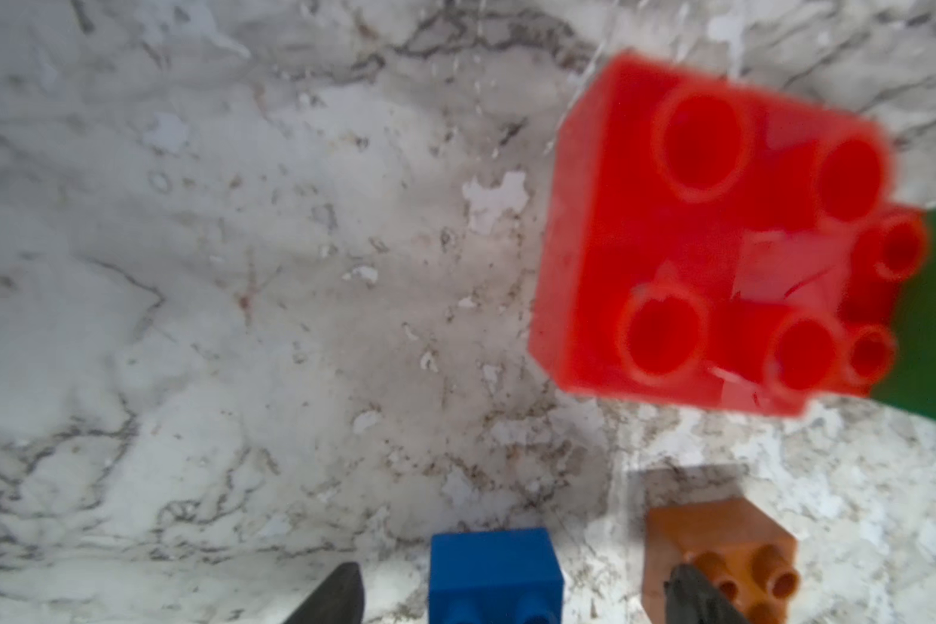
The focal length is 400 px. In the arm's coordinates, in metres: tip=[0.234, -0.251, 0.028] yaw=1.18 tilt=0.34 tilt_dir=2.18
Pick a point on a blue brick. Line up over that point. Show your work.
Blue brick: pixel (493, 607)
Going straight down, the gripper lands at: (511, 580)
Error right in the image ~ -0.005 m
Error up in the image ~ -0.002 m
Image right, in the arm's axes = (cos(yaw), sin(yaw)) = (cos(1.18), sin(1.18)) = (0.381, 0.925)
Image up, in the arm's axes = (-sin(yaw), cos(yaw)) = (-0.925, 0.381)
Move = error right * image right + error up * image up = -0.005 * (0.381, 0.925) + (-0.002) * (-0.925, 0.381) = (0.000, -0.005) m
Target = tip + move = (0.234, -0.251) + (0.000, -0.005) = (0.234, -0.256) m
Distance to move = sqrt(0.000**2 + (-0.005)**2) = 0.005 m
Lined up already (within 0.02 m)? 0.005 < 0.02, so yes
